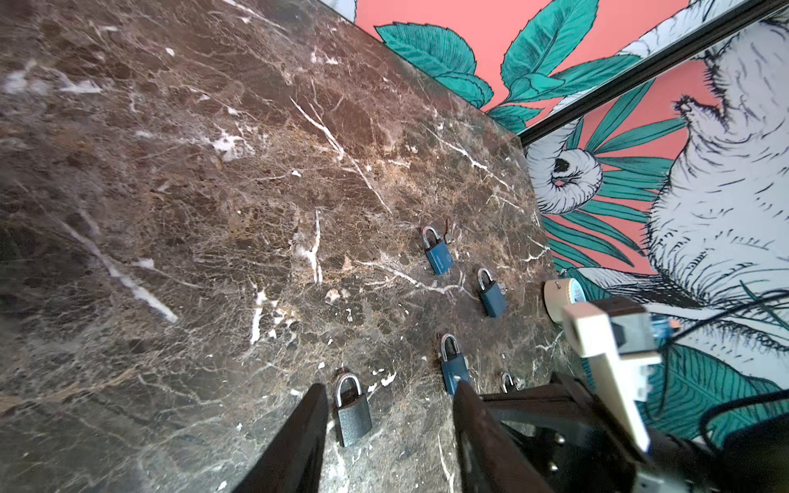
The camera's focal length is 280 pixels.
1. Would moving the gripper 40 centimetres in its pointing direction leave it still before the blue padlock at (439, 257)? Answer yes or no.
No
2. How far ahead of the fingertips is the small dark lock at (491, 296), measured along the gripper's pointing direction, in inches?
11.2
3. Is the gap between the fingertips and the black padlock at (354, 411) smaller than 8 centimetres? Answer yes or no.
No
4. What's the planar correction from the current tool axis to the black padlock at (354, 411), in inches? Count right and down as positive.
[-1.0, +5.9]
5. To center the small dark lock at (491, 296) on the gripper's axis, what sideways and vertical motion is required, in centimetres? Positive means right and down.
[+16.8, +18.2]
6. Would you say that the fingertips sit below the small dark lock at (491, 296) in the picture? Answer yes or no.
Yes
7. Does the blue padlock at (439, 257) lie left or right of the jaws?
right
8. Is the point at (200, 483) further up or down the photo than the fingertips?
Down
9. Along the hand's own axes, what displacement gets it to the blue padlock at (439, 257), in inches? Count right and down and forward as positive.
[+3.0, +4.1, +10.3]
